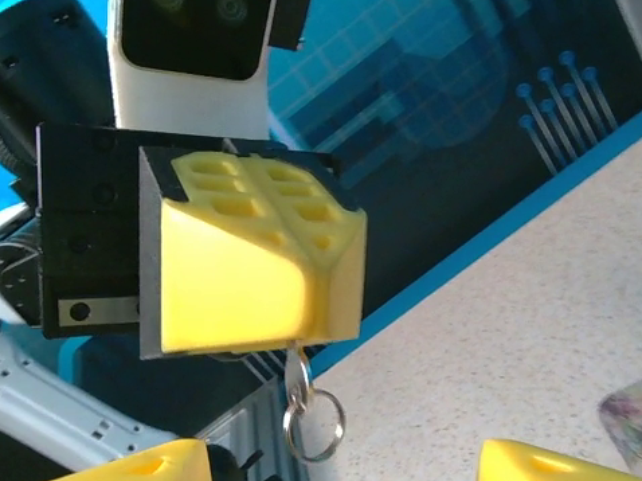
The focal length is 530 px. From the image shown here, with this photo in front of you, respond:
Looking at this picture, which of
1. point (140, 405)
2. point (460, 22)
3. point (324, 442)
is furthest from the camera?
point (140, 405)

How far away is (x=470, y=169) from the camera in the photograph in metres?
0.764

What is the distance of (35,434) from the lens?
41.0 cm

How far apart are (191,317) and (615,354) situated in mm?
447

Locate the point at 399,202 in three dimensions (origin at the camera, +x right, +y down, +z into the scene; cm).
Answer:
(11.4, -5.5, 76.3)

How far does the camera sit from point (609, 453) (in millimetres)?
377

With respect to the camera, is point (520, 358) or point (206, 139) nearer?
point (206, 139)

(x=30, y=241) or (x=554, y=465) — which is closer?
(x=554, y=465)

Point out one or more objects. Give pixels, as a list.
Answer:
- key [301, 372]

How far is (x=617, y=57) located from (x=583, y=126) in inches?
4.07

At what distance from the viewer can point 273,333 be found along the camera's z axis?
0.341 ft

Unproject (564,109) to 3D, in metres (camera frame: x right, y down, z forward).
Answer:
(0.353, -0.189, 0.759)

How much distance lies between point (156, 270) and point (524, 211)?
71.6 cm

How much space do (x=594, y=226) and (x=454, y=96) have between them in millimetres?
259

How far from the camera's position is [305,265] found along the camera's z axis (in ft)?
0.332

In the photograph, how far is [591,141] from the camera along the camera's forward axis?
0.777 m

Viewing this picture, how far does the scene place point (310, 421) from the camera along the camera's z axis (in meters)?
0.652

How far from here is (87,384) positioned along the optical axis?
0.760 metres
